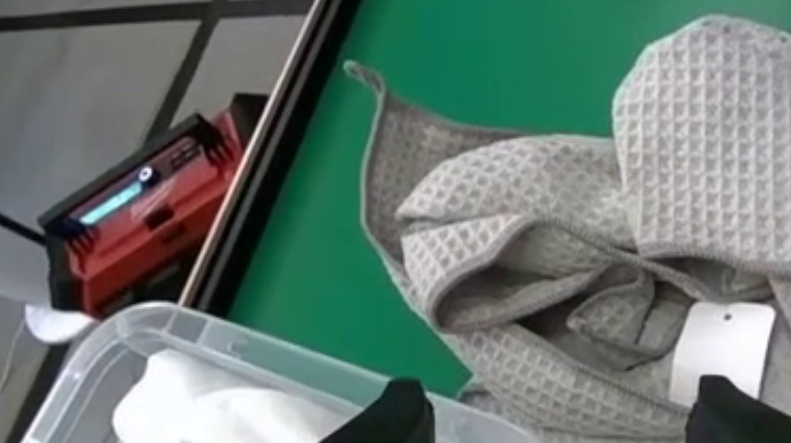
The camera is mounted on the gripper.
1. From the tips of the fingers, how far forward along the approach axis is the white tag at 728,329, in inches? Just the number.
6.4
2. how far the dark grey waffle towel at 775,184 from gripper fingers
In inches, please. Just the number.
8.2
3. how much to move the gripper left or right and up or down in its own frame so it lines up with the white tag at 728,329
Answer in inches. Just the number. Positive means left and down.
(-3.3, 2.1)
